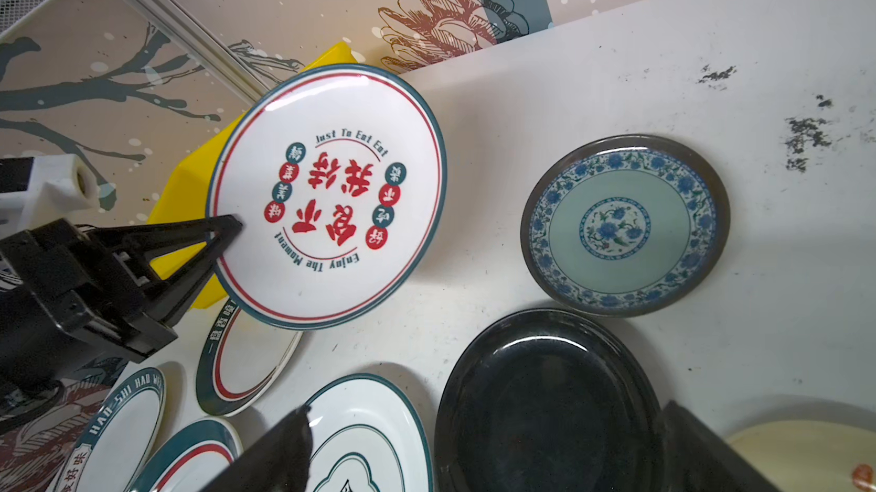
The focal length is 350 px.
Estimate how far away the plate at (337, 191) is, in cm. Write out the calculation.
Real size ≈ 18.8 cm
Edges: (321, 70), (330, 325)
Size in the image = √((330 − 321)² + (325 − 70)²) = 255 px
Distance from the camera = focal length × real size / size in the image = 350 × 18.8 / 255 = 25.8 cm
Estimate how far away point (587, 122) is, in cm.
35.7
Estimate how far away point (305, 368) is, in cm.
36.6
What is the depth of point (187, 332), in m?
0.504
